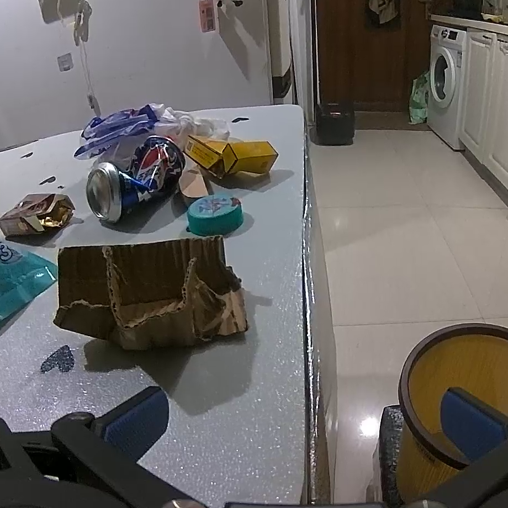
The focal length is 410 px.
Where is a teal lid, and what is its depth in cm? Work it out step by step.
Location: (216, 215)
Edge pixels: (186, 216), (243, 212)
Size in pixels = √((243 - 186)² + (216 - 212)²) = 57 px
True size ≈ 4.9 cm
Distance from the camera = focal length × true size / size in pixels = 410 × 4.9 / 57 = 35.2 cm
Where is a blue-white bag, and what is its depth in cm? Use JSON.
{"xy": [123, 124], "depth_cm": 42.6}
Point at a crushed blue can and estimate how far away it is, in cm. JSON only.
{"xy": [135, 179], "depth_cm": 35.1}
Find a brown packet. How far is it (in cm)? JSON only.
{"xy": [35, 215], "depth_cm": 35.1}
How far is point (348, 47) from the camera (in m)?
2.762
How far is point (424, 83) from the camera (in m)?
2.756
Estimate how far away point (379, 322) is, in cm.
133.5
